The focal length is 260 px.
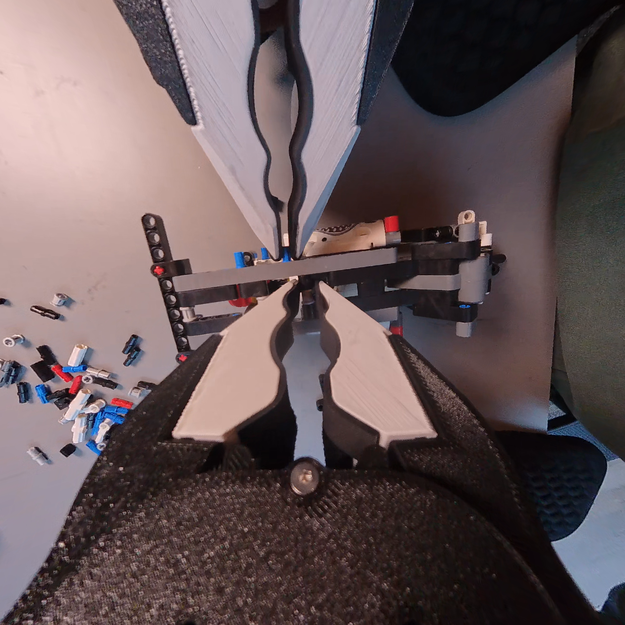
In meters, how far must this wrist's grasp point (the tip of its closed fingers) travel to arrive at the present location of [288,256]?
0.024

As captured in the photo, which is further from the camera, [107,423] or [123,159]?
[107,423]

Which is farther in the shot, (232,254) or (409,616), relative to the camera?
(232,254)

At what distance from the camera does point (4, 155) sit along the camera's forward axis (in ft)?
0.546

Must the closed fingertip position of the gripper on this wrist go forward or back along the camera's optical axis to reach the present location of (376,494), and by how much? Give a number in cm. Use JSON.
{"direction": "back", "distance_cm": 10.3}

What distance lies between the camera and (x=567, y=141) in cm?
19.6

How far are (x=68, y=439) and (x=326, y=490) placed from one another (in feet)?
0.903

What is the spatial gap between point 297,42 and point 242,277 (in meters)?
0.091

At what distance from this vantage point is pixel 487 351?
24.6cm

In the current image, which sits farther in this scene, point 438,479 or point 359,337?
point 359,337

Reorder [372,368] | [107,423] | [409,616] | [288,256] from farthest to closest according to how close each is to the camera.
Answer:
[107,423] > [288,256] > [372,368] > [409,616]

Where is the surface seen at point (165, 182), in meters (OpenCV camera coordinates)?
(-0.102, -0.090, 0.181)

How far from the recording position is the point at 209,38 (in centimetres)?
7.7

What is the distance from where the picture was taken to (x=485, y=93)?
178 millimetres

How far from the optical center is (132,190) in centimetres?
18.0

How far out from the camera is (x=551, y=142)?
204 millimetres

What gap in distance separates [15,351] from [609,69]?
0.476 m

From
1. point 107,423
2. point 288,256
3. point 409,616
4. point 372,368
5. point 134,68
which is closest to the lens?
point 409,616

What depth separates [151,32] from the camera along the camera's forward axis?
0.074 meters

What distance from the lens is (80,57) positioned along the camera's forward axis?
0.522ft

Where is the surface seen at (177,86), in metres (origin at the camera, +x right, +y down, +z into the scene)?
(-0.042, -0.071, 0.082)

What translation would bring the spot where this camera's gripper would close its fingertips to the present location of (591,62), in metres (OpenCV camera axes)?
(0.207, -0.171, 0.042)

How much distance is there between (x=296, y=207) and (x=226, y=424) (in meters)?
0.090

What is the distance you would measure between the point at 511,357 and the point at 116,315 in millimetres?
346

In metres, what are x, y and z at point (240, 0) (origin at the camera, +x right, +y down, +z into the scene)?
(-0.020, -0.088, 0.074)

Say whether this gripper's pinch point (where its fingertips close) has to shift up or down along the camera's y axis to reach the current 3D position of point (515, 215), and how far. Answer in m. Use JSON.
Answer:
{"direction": "up", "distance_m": 0.065}

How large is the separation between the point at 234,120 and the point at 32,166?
6.91 inches
